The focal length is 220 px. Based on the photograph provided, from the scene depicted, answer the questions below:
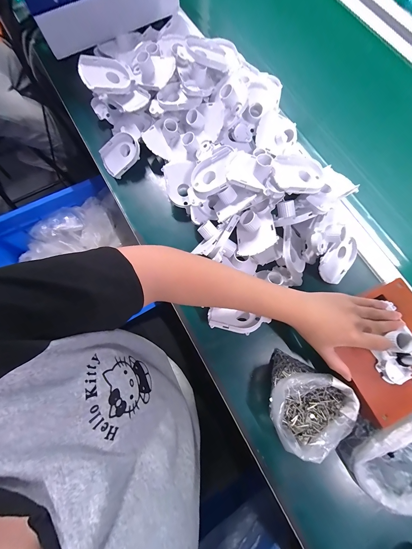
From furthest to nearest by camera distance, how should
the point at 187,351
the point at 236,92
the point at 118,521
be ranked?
1. the point at 187,351
2. the point at 236,92
3. the point at 118,521

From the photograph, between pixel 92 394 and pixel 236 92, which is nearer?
pixel 92 394

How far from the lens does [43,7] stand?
0.410 metres

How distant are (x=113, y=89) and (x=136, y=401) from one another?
1.704 ft

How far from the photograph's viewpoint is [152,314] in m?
0.542

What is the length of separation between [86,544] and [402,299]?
0.437m

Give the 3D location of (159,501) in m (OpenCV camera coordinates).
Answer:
(-0.046, 0.222, 0.216)

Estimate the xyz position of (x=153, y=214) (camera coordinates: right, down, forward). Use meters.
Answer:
(-0.104, -0.119, 0.441)

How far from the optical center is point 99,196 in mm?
653

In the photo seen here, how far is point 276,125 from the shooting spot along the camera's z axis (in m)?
0.426

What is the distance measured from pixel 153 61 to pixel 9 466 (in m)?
0.599

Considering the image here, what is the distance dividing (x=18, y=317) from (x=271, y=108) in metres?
0.510

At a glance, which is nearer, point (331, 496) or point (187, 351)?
point (331, 496)

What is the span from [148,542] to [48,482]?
0.102 m

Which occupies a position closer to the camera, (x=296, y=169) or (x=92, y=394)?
(x=92, y=394)

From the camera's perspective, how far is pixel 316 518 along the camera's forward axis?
320mm

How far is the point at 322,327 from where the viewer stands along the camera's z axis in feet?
0.944

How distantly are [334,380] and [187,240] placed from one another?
0.330 meters

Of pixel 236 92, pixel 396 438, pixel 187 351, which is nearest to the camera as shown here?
pixel 396 438

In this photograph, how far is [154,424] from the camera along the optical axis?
26.7cm

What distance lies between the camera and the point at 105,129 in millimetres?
469

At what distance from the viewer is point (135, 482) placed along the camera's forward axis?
0.724 ft

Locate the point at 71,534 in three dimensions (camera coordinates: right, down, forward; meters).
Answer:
(-0.098, 0.190, 0.161)
